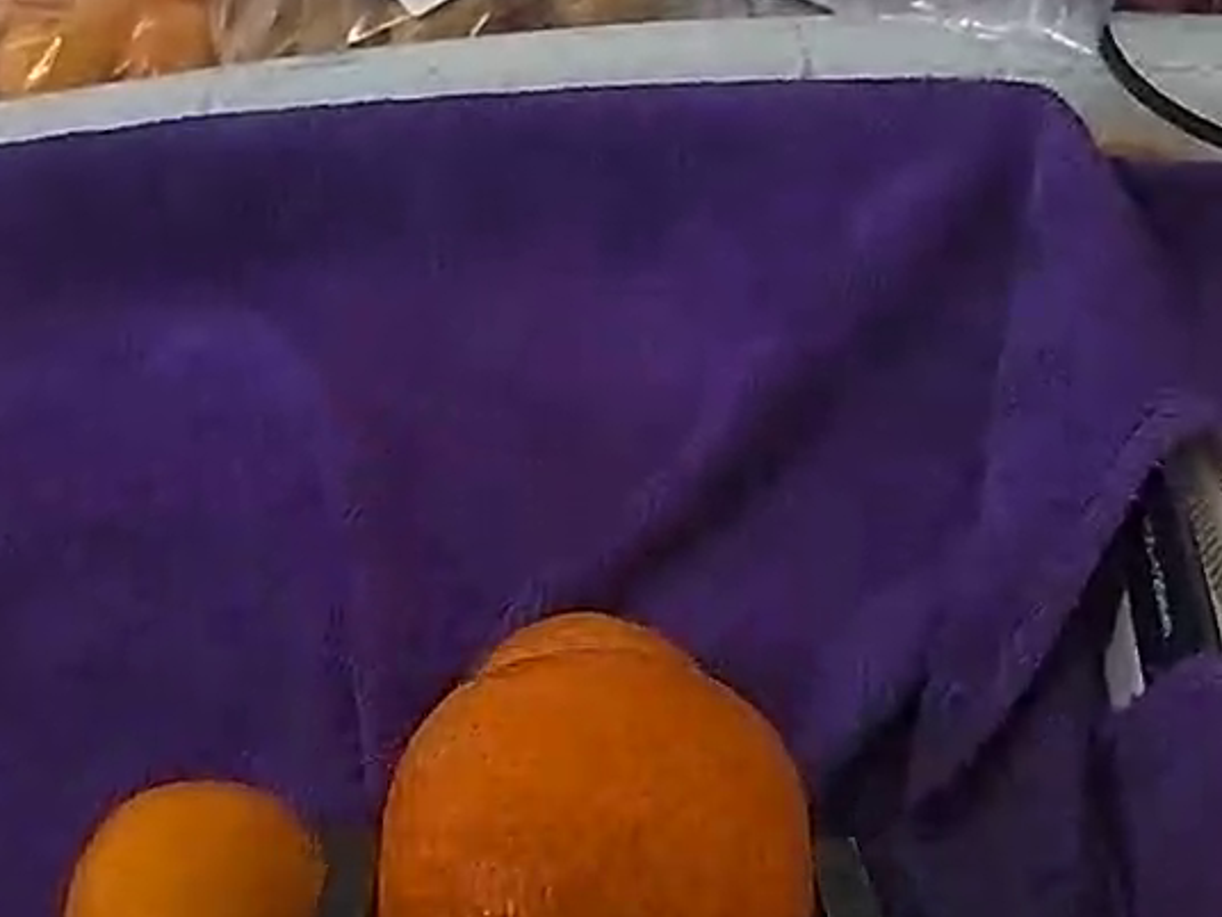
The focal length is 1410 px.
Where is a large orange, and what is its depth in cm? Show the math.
Position in the image: (589, 824)
Edges: (377, 890), (810, 890)
Span in the image = 810 − 377 = 433 px
True span ≈ 3.2 cm
Distance from the camera = focal length × true span ÷ span in the image = 1410 × 3.2 ÷ 433 = 10.4 cm
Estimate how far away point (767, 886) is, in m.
0.100
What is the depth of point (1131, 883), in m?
0.139
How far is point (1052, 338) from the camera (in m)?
0.189
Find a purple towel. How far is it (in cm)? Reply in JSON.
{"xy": [30, 484], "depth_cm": 23.1}
